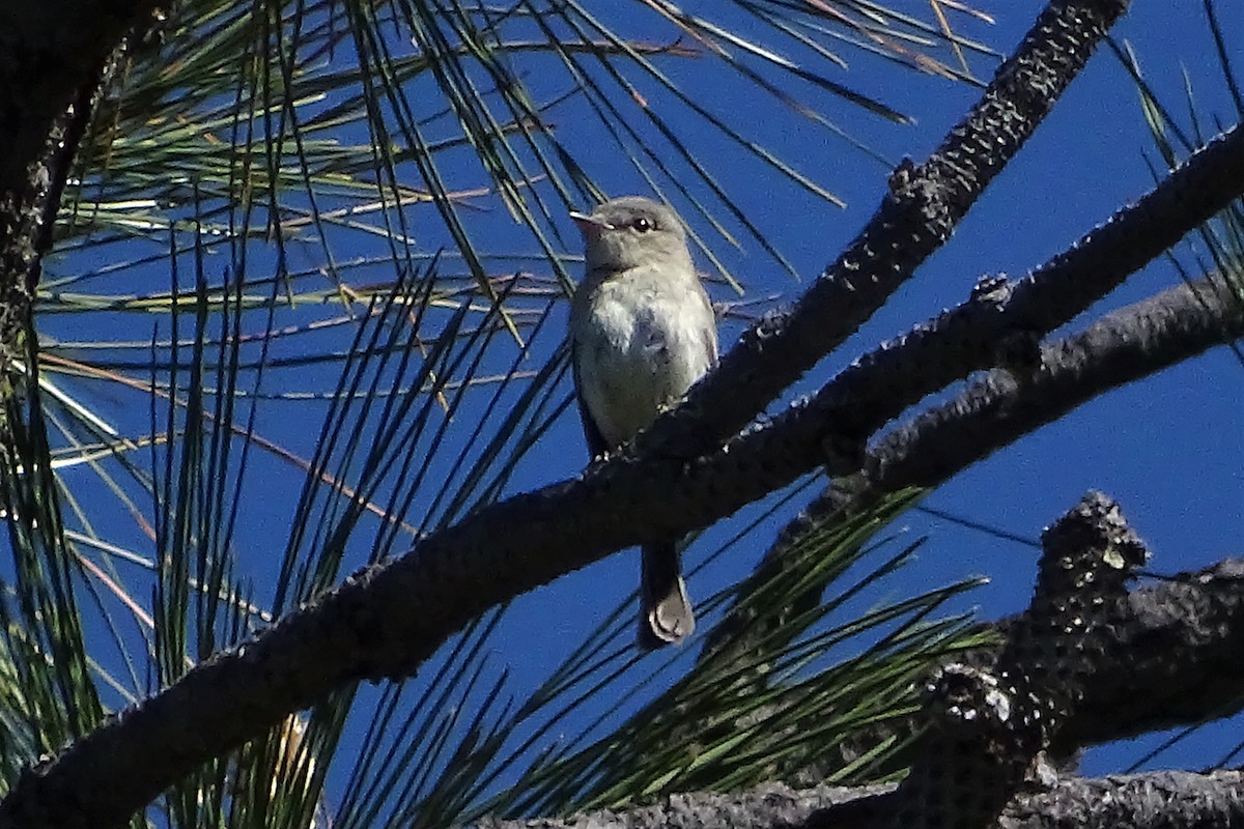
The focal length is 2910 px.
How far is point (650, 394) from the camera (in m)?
0.799
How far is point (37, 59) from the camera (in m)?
0.473
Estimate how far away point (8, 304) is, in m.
0.484
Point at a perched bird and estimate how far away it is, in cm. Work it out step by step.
Location: (641, 361)
Endpoints: (629, 197), (659, 644)
Apparent span = sqrt((659 - 629)^2 + (644 - 197)^2) = 448 px
Actual span: about 12.5 cm
Distance = focal length * actual span / apparent span = 2910 * 12.5 / 448 = 81.2 cm
